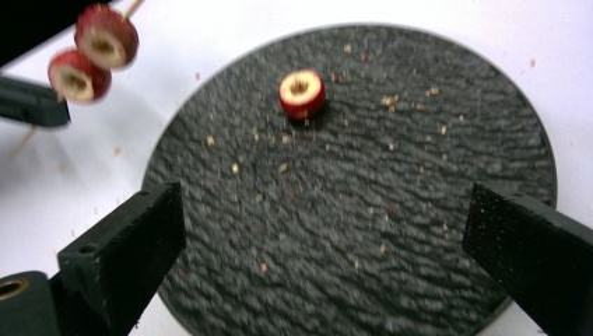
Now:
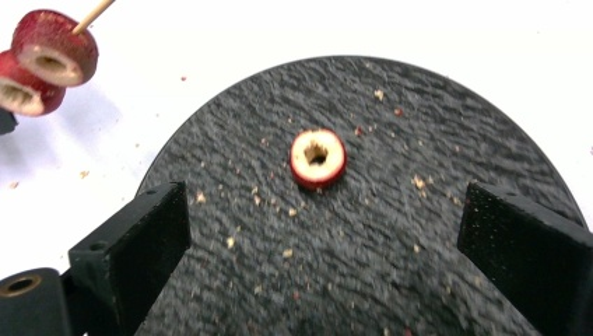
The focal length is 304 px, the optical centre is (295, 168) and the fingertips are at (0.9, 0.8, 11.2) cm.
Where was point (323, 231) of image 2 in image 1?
[312, 150]
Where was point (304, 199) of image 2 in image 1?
[294, 129]
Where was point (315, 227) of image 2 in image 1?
[304, 148]
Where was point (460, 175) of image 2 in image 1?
[420, 90]
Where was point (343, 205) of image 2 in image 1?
[327, 129]
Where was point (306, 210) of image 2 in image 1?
[297, 138]
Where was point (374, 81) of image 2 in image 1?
[342, 41]
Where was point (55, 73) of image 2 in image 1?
[105, 57]
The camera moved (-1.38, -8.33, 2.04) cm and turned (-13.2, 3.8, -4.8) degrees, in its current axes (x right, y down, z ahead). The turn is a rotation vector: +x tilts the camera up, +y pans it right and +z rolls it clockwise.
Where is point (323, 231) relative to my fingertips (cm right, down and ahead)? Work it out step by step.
In image 1: (312, 150)
Lens distortion: small
With the camera's turn undone = (312, 150) rotated by (13.2, -3.8, 4.8) degrees = (297, 78)
Shift in y = 78 − 231 = -153 px
Pixels from centre = 78 − 168 = -90 px
Depth = (focal length × move down − pixels from centre × move ahead) / shift = (304 × (-8.33) − (-90) × 2.04) / (-153) = (-2532.32 − (-183.6)) / (-153) = -2348.72 / (-153) = 15.4 cm
Right of the camera = (x − centre x) × depth / focal length = (323 − 295) × 15.4 / 304 = 1.4 cm
Down from the camera = (y − centre y) × depth / focal length = (231 − 168) × 15.4 / 304 = 3.2 cm
Offset = (right, down, depth) − fingertips = (1.4, 3.2, 15.4) − (0.9, 0.8, 11.2) = (0.5, 2.4, 4.2) cm
Is that point where the fingertips would close? no
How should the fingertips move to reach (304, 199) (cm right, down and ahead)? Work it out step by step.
In image 1: (294, 129)
Lens distortion: small
With the camera's turn undone = (294, 129) rotated by (13.2, -3.8, 4.8) degrees = (280, 53)
Shift in y = 53 − 199 = -146 px
Pixels from centre = 53 − 168 = -115 px
Depth = (focal length × move down − pixels from centre × move ahead) / shift = (304 × (-8.33) − (-115) × 2.04) / (-146) = (-2532.32 − (-234.6)) / (-146) = -2297.72 / (-146) = 15.7 cm
Right of the camera = (x − centre x) × depth / focal length = (304 − 295) × 15.7 / 304 = 0.5 cm
Down from the camera = (y − centre y) × depth / focal length = (199 − 168) × 15.7 / 304 = 1.6 cm
Offset = (right, down, depth) − fingertips = (0.5, 1.6, 15.7) − (0.9, 0.8, 11.2) = (-0.4, 0.8, 4.5) cm
Is that point where the fingertips would close? no
